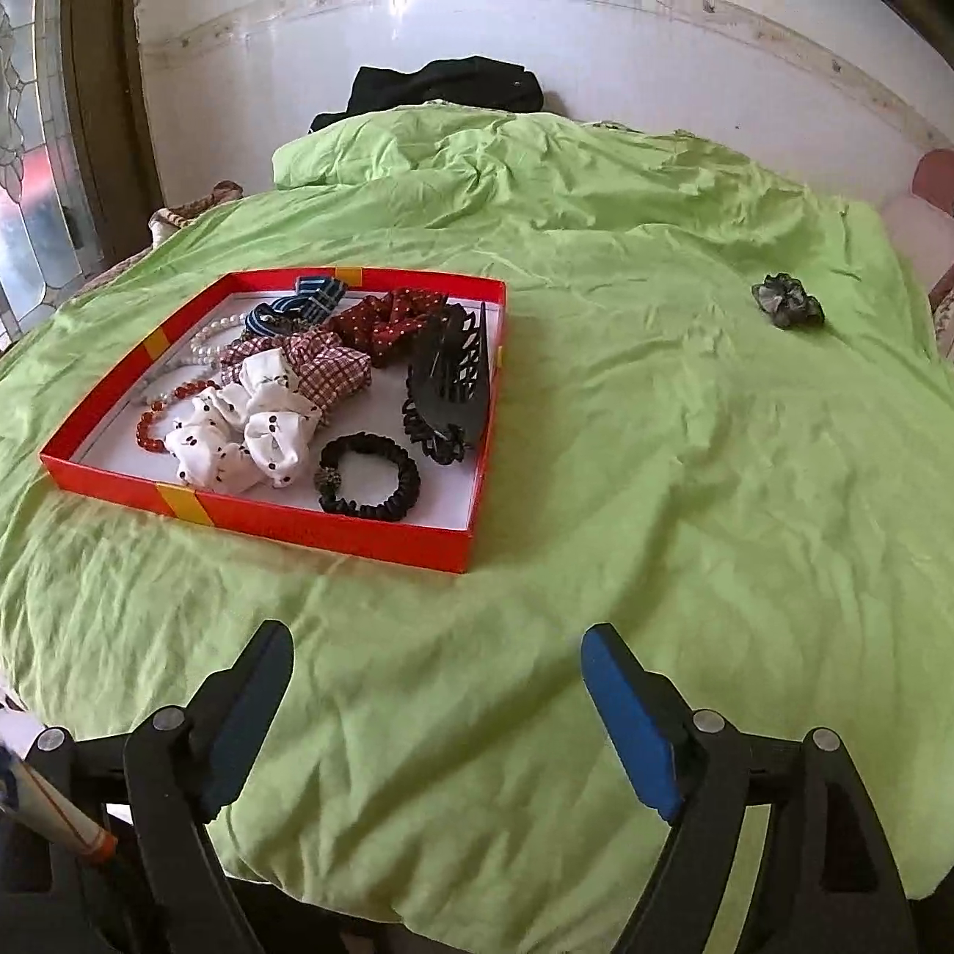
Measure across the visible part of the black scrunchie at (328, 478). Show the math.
True size ≈ 5.1 cm
Edge pixels: (320, 468), (420, 484)
Apparent size = √((420 - 320)² + (484 - 468)²) = 101 px
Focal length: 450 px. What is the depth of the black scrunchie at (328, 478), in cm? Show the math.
Depth = focal length · true size / apparent size = 450 · 5.1 / 101 = 22.7 cm
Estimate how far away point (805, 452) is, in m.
0.26
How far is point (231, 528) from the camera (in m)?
0.20
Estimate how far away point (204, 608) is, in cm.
17.5
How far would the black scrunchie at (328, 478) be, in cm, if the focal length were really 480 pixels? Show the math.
Depth = focal length · true size / apparent size = 480 · 5.1 / 101 = 24.2 cm
